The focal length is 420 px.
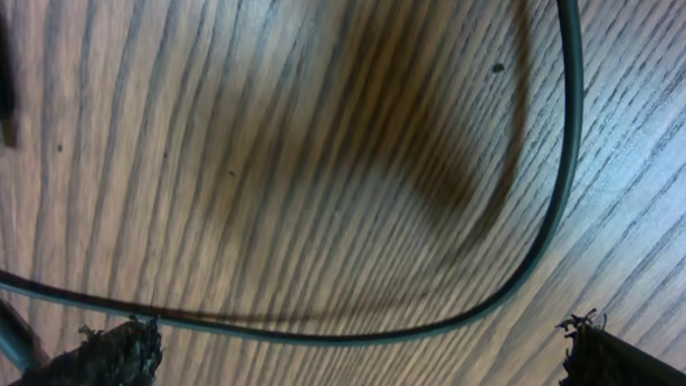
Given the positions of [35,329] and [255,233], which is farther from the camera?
[35,329]

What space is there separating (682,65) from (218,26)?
117mm

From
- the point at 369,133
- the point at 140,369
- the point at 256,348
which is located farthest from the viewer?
the point at 256,348

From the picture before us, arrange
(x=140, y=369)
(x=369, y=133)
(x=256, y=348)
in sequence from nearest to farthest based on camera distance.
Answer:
(x=140, y=369) → (x=369, y=133) → (x=256, y=348)

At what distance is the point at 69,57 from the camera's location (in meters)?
0.116

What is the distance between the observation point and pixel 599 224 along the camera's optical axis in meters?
0.122

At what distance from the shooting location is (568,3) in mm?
95

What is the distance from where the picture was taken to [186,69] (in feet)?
0.374

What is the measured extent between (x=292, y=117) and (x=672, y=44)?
0.319 ft

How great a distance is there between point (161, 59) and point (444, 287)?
0.109m

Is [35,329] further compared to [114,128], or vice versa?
[35,329]

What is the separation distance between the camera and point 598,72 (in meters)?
0.102

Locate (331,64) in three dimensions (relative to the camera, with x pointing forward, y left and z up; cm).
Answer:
(10.9, 0.3, 3.3)

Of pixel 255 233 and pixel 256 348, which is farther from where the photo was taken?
pixel 256 348

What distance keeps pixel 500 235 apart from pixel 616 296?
47mm

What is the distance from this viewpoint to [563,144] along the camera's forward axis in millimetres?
111

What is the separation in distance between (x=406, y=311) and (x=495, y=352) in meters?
0.038

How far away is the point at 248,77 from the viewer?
0.372 ft

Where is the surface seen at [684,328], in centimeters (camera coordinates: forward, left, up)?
(13.7, -11.7, -4.6)

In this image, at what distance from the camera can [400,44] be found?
0.105 m

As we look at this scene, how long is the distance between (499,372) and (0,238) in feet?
0.599

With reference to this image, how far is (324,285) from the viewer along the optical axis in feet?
0.472

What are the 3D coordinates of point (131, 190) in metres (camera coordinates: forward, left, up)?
(0.134, 0.065, 0.001)
